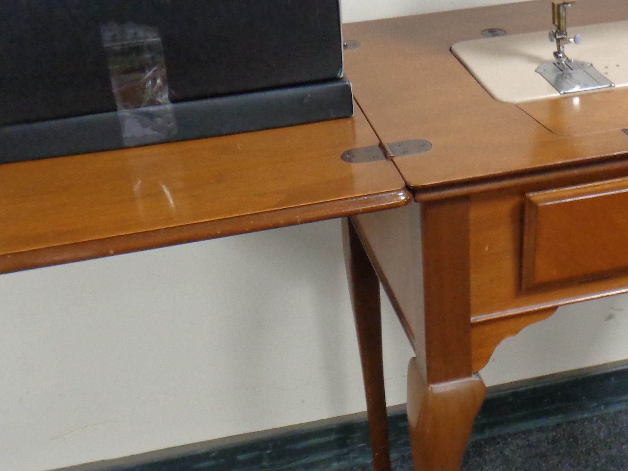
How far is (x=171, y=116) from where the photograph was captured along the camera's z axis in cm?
113

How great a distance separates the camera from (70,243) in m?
0.96

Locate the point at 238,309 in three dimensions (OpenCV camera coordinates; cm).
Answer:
(-13, 13, 175)

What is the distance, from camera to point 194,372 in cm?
179

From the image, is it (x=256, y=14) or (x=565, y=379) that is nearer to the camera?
(x=256, y=14)

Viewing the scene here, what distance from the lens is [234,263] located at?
171 cm

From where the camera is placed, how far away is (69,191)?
106cm

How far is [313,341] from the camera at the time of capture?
180 centimetres

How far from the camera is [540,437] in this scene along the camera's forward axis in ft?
6.25

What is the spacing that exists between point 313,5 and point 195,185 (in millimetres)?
242

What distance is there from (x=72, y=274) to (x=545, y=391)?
0.89 metres

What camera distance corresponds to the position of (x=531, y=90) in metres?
1.19

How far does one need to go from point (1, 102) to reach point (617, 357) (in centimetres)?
129

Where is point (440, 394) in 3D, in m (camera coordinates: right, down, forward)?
(0.14, 0.18, 1.14)

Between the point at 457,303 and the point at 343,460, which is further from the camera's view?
the point at 343,460

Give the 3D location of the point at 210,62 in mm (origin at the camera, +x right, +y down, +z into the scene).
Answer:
(-110, -186, 1118)

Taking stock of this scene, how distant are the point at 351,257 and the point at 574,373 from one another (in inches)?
24.0

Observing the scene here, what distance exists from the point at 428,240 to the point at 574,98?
0.90ft

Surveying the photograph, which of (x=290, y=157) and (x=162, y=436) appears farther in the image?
(x=162, y=436)

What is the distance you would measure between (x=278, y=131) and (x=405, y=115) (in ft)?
0.48

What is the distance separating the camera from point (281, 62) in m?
1.14
